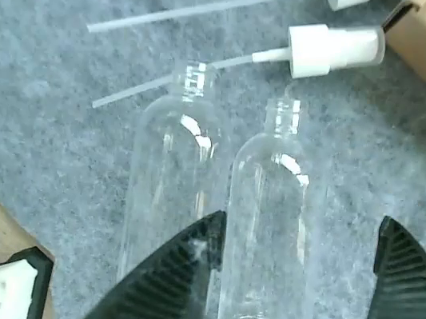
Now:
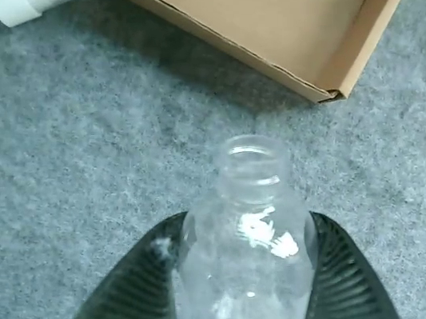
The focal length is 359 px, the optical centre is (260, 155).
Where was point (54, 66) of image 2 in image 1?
[316, 127]
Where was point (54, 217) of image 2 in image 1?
[265, 281]
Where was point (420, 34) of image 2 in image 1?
out of view
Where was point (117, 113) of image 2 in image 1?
[368, 195]
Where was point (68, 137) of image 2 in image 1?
[304, 204]
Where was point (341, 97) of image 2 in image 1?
out of view
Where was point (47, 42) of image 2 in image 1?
[317, 100]
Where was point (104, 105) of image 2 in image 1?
[353, 180]
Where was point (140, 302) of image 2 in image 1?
on the gripper
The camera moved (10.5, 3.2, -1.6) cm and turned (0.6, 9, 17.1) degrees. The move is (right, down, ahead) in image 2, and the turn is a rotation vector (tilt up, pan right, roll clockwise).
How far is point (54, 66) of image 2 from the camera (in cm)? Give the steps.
Match in image 1: (316, 127)
Lens distortion: small
Without the rotation = (316, 127) rotated by (-0.6, -9, -17.1) degrees = (250, 124)
Disparity in x = 250 - 54 = 196 px
Pixels from centre = 250 - 260 = -10 px
Depth = (focal length * move right - pixels from centre * move ahead) / disparity = (359 * 10.5 - (-10) * (-1.6)) / 196 = (3769.5 - 16) / 196 = 3753.5 / 196 = 19.2 cm
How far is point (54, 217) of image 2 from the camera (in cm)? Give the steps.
Match in image 1: (265, 281)
Lens distortion: small
Without the rotation = (265, 281) rotated by (-0.6, -9, -17.1) degrees = (247, 287)
Disparity in x = 247 - 54 = 193 px
Pixels from centre = 247 - 260 = -13 px
Depth = (focal length * move right - pixels from centre * move ahead) / disparity = (359 * 10.5 - (-13) * (-1.6)) / 193 = (3769.5 - 20.8) / 193 = 3748.7 / 193 = 19.4 cm
